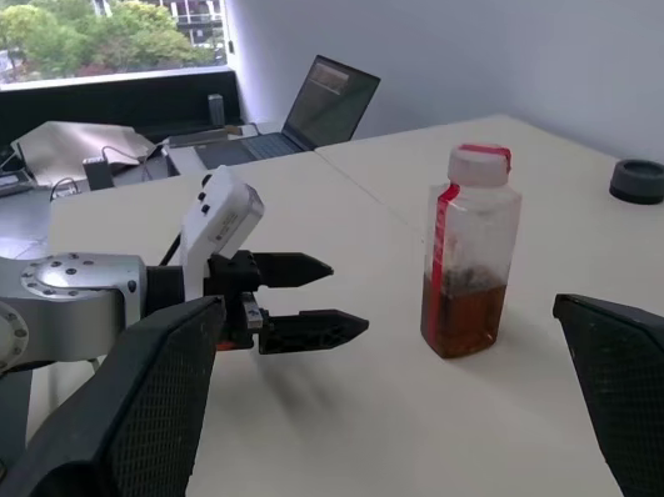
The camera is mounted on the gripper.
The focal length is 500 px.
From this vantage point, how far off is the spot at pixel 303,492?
It's 11.3in away.

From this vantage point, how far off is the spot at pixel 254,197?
It's 10.8in away.

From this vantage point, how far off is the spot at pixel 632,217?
It's 22.1in away.

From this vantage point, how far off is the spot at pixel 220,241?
It's 10.8in away.

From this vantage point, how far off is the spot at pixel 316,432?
It's 12.7in away.

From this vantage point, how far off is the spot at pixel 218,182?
It's 10.9in away.

